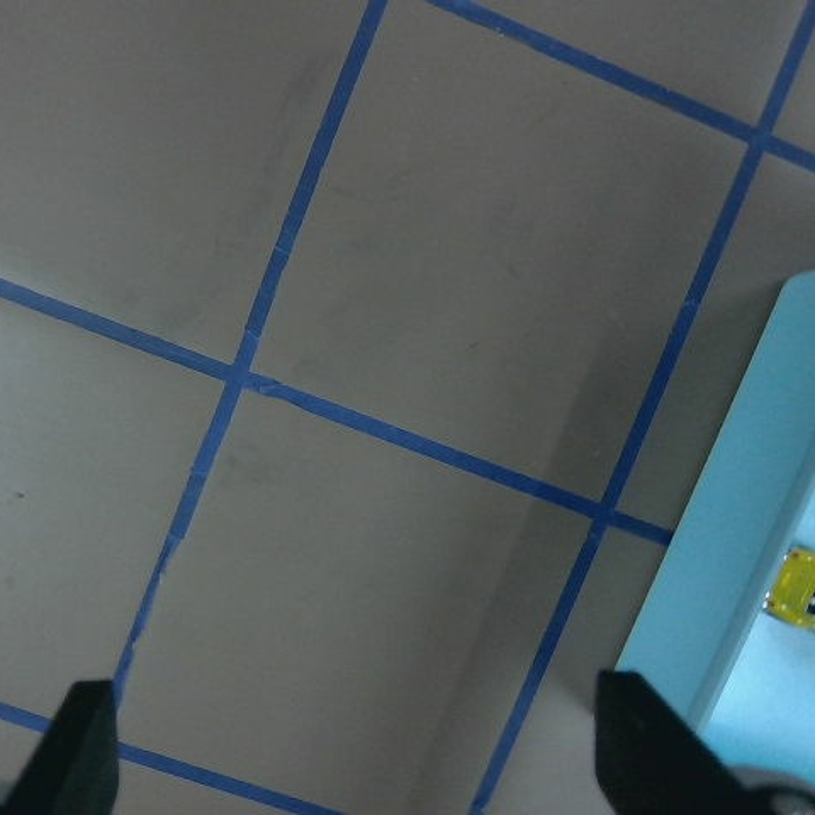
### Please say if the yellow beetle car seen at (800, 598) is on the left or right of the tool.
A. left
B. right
B

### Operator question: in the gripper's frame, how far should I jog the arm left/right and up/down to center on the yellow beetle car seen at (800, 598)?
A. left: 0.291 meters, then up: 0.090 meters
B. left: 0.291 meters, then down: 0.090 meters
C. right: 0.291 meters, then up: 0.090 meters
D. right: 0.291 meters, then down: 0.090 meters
D

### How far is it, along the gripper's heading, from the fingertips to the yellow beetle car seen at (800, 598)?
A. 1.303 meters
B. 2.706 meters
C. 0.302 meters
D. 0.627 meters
C

